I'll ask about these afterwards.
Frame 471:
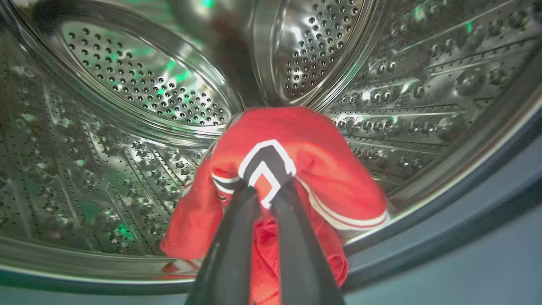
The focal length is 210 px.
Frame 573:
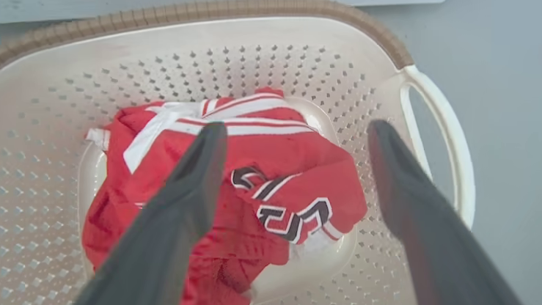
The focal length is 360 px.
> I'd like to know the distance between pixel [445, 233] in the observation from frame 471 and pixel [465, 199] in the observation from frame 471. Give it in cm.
distance from pixel [445, 233] in the observation from frame 471 to pixel [465, 199] in the observation from frame 471 is roughly 2.6 centimeters
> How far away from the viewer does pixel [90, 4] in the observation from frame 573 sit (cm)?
Seen from the camera, pixel [90, 4] in the observation from frame 573 lies at a depth of 32.0 centimeters.
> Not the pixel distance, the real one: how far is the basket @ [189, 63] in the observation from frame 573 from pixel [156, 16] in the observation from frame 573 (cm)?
The distance from the basket @ [189, 63] in the observation from frame 573 to pixel [156, 16] in the observation from frame 573 is 5.6 centimeters.
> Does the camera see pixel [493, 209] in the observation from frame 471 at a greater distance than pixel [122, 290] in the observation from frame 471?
no
